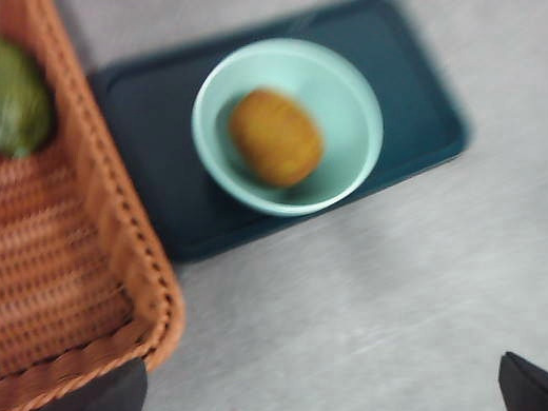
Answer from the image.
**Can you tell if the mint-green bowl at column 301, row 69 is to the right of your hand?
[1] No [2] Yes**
1

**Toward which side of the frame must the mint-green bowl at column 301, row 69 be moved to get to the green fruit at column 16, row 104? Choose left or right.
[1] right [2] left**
2

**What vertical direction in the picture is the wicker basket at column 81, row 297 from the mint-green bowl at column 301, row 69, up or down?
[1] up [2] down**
2

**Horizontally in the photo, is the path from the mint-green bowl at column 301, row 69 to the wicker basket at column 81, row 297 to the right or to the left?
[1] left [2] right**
1

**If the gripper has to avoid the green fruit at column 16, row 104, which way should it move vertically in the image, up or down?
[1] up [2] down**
2

